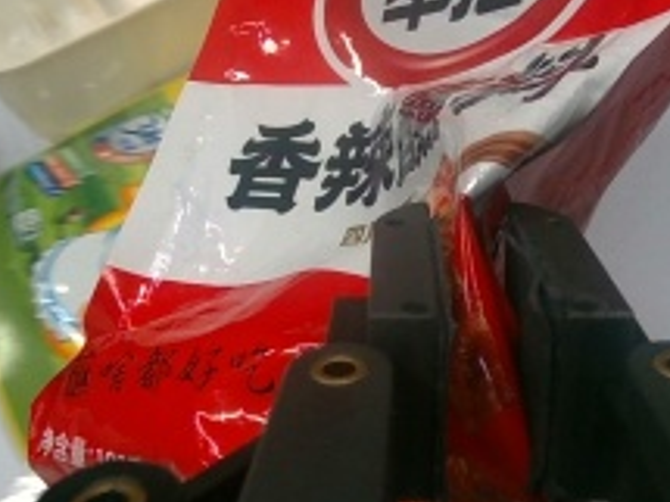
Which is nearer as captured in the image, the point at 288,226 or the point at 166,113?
the point at 288,226

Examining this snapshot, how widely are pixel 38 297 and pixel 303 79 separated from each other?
127mm

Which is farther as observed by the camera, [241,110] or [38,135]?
[38,135]

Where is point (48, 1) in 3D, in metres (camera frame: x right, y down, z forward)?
(-0.160, -0.141, 0.392)

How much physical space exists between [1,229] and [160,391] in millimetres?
167

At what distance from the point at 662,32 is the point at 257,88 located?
11.0 centimetres

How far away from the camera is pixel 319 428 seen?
0.207 ft

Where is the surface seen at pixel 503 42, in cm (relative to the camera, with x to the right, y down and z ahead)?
(3.6, -4.5, 14.0)

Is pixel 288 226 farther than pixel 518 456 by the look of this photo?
Yes

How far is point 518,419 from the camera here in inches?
3.33

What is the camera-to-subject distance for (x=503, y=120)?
0.11 m

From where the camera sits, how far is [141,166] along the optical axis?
272mm

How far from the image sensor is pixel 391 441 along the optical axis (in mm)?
62

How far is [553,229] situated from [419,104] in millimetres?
64

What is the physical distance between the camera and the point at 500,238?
0.329 ft

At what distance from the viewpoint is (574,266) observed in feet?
0.28

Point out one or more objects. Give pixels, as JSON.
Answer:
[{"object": "red film", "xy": [484, 307]}]

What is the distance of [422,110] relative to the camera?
146 mm
